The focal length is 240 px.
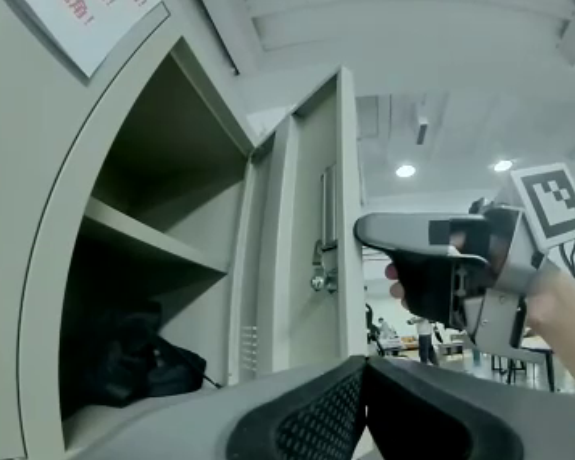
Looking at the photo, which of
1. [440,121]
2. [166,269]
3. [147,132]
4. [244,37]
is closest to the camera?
[147,132]

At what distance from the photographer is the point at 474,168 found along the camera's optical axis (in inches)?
174.14

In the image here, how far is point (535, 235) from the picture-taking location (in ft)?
0.34

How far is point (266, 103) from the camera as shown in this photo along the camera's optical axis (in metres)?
1.33

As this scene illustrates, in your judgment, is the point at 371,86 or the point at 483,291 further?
the point at 371,86

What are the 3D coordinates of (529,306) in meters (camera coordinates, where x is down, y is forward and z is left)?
(0.058, 0.117, -0.174)

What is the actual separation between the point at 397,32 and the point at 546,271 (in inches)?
55.95

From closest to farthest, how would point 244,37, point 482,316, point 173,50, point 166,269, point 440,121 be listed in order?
point 482,316 → point 173,50 → point 166,269 → point 244,37 → point 440,121

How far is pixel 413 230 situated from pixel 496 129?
5.31 metres

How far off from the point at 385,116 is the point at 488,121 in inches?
78.02

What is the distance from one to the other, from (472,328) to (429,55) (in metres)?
1.40

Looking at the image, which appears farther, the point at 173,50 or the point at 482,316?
the point at 173,50

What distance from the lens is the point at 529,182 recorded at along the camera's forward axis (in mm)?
115

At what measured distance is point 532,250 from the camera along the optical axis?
10.4 centimetres

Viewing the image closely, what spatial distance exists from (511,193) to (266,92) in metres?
1.38

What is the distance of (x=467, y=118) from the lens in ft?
11.06

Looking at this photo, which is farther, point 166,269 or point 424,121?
point 424,121

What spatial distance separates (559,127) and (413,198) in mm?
3715

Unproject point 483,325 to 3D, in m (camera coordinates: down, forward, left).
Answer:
(0.069, 0.126, -0.133)

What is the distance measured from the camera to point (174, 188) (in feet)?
1.94

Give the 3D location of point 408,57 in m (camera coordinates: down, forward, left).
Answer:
(-0.904, 0.988, -0.553)

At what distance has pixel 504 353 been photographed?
0.11 meters

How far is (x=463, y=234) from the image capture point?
0.14 m
